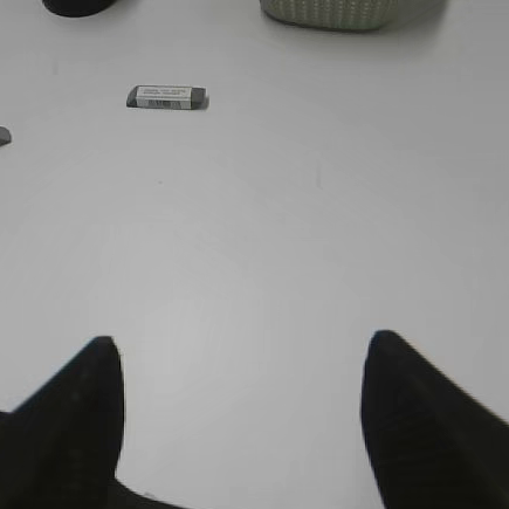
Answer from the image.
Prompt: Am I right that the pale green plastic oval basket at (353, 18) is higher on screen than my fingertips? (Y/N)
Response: Y.

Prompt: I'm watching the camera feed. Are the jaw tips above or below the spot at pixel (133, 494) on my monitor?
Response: Above.

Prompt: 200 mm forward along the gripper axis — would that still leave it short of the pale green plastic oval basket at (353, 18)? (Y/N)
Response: Y.

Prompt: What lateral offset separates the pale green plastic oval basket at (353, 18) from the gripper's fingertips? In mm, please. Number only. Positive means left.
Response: -97

